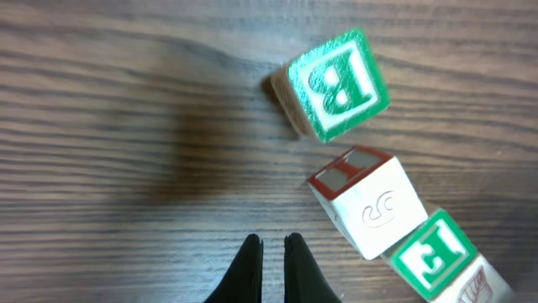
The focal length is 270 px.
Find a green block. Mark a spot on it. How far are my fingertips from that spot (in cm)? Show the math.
Where the fingertips would meet: pixel (267, 248), depth ≈ 9.5 cm
Green block: pixel (434, 255), depth ≈ 10.9 cm
Ahead = object depth - fingertip depth = 10.9 - 9.5 = 1.4 cm
Right of the fingertips ≈ 6.7 cm
Down from the fingertips ≈ 0.8 cm
Straight-line distance = √(ahead² + right² + down²) = √(1.4² + 6.7² + 0.8²) = 6.9 cm
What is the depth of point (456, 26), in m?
0.127
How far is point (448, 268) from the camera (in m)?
0.111
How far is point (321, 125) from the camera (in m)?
0.094
